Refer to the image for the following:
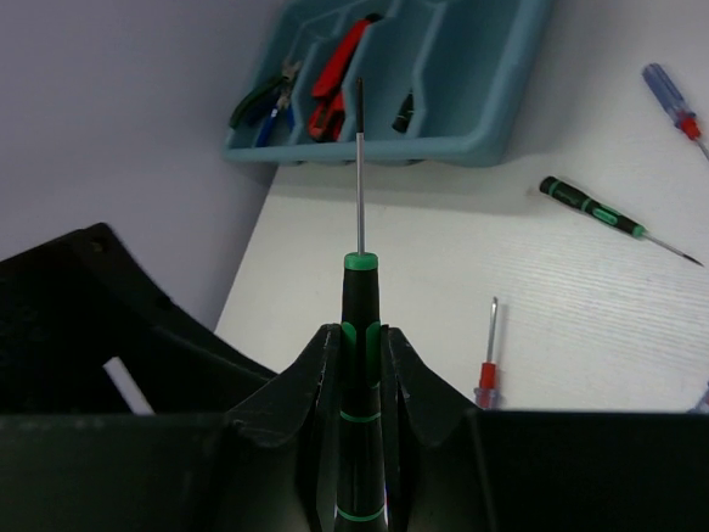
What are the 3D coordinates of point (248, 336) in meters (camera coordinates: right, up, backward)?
(-0.155, -0.103, -0.704)

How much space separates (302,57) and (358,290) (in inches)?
29.99

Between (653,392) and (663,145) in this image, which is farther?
(663,145)

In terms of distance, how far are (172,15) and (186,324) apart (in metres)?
0.691

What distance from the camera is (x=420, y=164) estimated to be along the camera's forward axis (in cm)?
57.3

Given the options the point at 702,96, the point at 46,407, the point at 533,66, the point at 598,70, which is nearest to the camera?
the point at 46,407

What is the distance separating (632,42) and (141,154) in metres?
0.635

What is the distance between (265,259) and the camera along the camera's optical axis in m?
0.743

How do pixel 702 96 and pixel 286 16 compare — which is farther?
pixel 286 16

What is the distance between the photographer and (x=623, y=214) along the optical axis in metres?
0.385

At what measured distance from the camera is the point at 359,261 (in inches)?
5.48

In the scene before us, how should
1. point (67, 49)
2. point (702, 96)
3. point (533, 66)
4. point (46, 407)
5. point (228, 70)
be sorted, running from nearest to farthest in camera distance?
point (46, 407)
point (702, 96)
point (533, 66)
point (67, 49)
point (228, 70)

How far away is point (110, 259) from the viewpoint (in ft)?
0.590

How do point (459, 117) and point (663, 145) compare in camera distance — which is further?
point (459, 117)

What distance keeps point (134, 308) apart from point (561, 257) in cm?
35.2

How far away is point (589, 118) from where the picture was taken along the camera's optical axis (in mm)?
436

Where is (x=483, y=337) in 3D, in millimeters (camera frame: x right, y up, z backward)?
(118, -66, -437)

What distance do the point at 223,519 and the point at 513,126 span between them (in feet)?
1.691

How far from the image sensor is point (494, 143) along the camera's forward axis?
406 millimetres

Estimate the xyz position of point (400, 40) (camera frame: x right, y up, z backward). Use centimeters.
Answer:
(6.1, 29.6, -62.9)

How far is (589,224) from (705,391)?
0.508ft

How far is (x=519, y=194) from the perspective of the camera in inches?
18.19

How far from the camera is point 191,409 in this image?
0.184 metres
